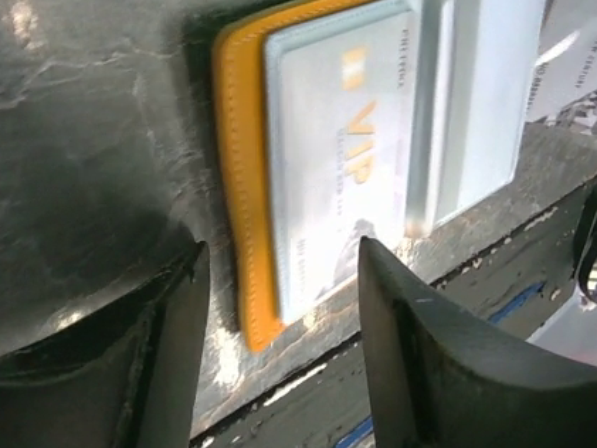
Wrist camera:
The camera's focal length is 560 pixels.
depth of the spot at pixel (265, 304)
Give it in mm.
171 mm
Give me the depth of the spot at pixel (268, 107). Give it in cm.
13.4 cm
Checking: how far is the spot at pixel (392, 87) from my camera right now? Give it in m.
0.163 m
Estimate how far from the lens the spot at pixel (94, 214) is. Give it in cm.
12.4 cm
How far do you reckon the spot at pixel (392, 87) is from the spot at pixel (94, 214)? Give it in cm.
9.2 cm
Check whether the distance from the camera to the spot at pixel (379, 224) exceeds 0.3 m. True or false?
False
